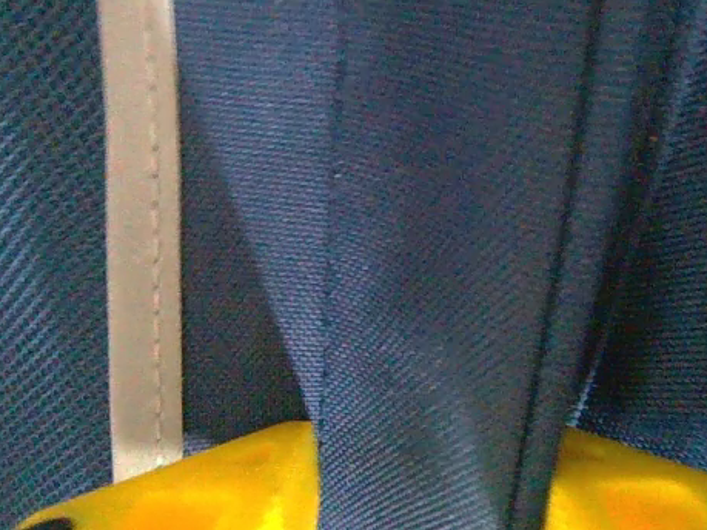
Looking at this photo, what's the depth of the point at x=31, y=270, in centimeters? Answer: 9.9 cm
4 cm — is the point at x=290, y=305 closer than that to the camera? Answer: no
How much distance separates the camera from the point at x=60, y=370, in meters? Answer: 0.104 m
